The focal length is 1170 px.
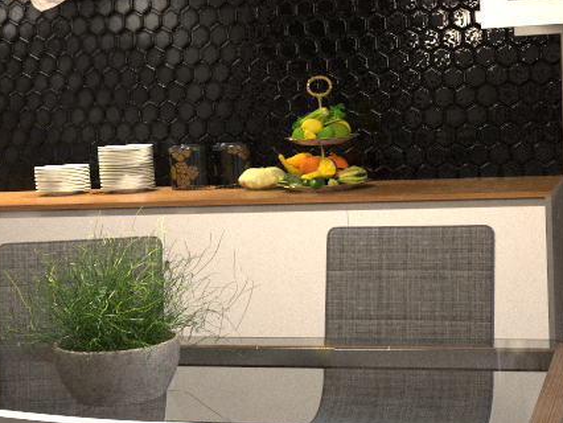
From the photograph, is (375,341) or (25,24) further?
(25,24)

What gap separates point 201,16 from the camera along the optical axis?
4.78 metres

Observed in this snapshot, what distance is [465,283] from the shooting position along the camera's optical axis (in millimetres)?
2822

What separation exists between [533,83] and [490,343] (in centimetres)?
215

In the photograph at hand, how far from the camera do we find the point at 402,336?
2870mm

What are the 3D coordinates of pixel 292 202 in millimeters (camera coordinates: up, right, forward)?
(30, 41, 4129)

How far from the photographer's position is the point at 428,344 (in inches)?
97.8

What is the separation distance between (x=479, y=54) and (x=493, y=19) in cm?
90

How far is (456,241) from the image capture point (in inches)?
112

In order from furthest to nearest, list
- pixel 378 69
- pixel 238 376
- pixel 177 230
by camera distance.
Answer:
pixel 378 69 > pixel 177 230 > pixel 238 376

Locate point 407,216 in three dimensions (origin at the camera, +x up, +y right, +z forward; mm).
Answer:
(-16, 434, 4004)

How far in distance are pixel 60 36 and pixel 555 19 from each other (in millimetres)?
2304

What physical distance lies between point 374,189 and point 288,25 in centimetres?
84

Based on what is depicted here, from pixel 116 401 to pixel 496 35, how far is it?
2.74 meters

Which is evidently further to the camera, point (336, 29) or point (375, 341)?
point (336, 29)

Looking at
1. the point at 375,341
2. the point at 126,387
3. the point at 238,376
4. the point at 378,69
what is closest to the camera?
the point at 126,387

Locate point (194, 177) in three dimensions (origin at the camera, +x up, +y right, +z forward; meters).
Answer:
(0.13, -0.34, 4.69)

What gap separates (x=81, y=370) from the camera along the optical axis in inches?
83.3

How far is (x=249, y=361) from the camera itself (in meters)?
2.43

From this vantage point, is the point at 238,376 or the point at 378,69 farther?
the point at 378,69

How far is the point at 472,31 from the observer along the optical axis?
4.45 m

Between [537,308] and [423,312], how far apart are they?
3.83ft

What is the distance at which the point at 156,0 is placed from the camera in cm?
483
